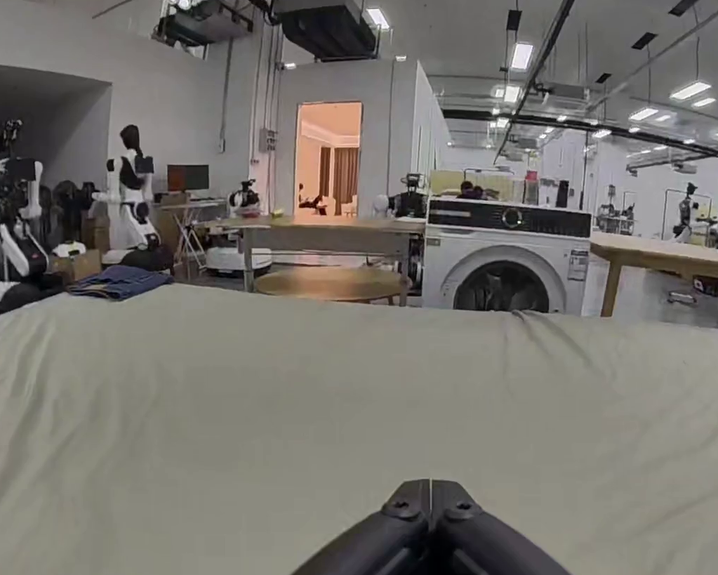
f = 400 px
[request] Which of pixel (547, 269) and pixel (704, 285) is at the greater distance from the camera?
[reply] Pixel (704, 285).
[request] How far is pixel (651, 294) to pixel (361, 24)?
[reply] It comes to 5.39 m.
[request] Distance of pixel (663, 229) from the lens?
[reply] That's 5.68 m.
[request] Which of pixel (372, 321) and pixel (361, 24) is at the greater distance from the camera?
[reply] Pixel (361, 24), by depth.
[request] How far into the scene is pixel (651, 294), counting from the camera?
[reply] 3.74 m from the camera.
